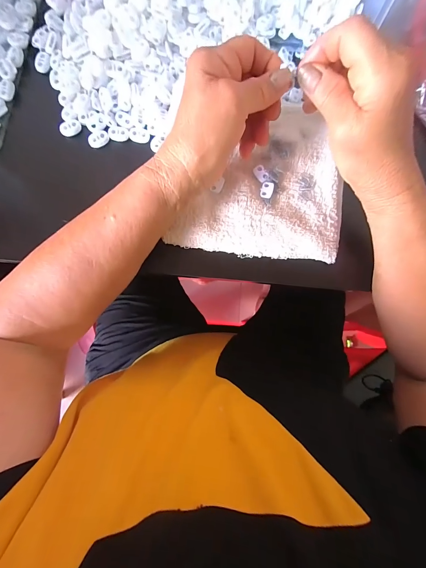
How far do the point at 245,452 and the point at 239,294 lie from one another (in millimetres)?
836

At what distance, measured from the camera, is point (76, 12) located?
0.29m

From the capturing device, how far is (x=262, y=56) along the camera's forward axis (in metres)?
0.21

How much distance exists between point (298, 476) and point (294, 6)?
0.45 meters

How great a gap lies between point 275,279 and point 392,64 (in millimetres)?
445

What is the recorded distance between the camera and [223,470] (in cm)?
18.3

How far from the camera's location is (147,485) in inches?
6.65

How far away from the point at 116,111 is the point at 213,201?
153 millimetres

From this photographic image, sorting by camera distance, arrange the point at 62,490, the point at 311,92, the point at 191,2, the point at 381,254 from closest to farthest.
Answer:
1. the point at 62,490
2. the point at 311,92
3. the point at 381,254
4. the point at 191,2

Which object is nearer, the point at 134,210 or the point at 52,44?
the point at 134,210

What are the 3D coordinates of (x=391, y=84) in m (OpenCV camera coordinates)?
(0.114, -0.128, 0.168)

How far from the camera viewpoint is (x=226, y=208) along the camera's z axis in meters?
0.28

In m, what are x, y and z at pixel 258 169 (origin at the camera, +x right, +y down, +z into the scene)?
(0.049, -0.124, 0.284)

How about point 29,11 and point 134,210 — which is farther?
point 29,11

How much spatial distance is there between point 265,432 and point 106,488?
115 millimetres

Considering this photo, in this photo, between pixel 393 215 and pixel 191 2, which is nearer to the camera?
pixel 393 215

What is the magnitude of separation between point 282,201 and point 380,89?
12.3cm

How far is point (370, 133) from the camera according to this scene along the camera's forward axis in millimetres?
187

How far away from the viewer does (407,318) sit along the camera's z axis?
251 mm

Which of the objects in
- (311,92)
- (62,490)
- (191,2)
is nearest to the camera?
(62,490)

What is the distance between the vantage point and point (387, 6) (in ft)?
0.88

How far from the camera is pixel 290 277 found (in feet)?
1.88

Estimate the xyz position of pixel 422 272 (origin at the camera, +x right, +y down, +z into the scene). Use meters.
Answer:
(0.186, -0.010, 0.233)
